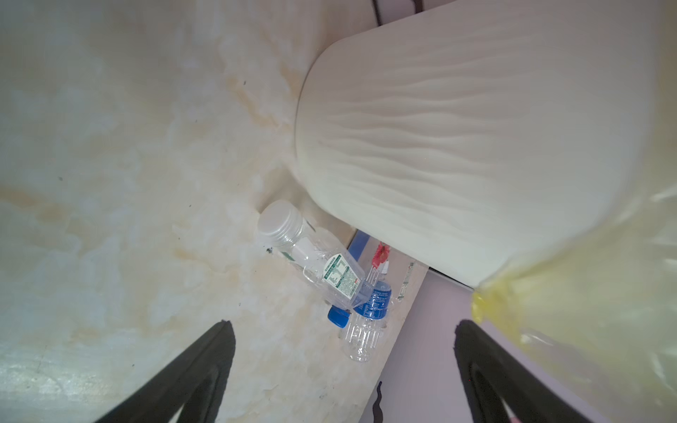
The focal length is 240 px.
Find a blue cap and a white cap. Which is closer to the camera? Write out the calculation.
Blue cap: at (337, 316), depth ≈ 34.2 cm
White cap: at (280, 219), depth ≈ 21.8 cm
Comparison: 21.8 < 34.2
Closer to the camera: white cap
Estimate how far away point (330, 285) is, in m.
0.267
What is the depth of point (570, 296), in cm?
11.3
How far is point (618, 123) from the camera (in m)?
0.098
